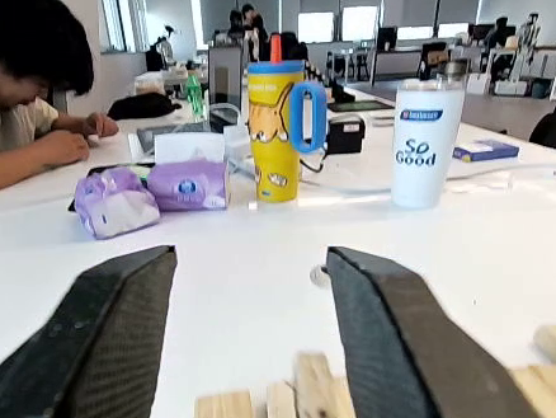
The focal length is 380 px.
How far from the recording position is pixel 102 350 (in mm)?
58

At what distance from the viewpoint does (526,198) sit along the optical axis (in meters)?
0.607

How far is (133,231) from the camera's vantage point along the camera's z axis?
1.694ft

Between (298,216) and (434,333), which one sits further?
(298,216)

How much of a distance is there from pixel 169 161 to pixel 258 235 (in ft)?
0.681

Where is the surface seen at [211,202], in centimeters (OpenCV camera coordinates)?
(-10.4, -0.9, 58.9)

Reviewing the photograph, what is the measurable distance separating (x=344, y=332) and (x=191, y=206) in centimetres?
52.2

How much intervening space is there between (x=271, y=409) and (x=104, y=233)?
0.358 m

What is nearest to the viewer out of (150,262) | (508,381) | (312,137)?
(508,381)

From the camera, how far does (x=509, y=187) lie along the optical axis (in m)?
0.646

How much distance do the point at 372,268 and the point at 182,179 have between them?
0.526 meters

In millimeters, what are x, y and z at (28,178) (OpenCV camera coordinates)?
(-513, -63, 756)

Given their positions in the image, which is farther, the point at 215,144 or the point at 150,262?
the point at 215,144

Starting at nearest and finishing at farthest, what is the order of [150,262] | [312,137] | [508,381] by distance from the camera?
[508,381] → [150,262] → [312,137]

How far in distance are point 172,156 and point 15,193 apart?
32.1 centimetres

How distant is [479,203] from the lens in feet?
1.935

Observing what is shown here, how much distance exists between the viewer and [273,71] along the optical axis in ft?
1.791

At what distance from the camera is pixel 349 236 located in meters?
0.495

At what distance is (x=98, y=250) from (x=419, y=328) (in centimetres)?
47.5

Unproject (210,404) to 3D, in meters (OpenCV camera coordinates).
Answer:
(-0.043, 0.125, 0.236)

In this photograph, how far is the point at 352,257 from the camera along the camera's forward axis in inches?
3.46

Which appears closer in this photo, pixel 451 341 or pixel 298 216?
pixel 451 341

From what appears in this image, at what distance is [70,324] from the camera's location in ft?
0.192
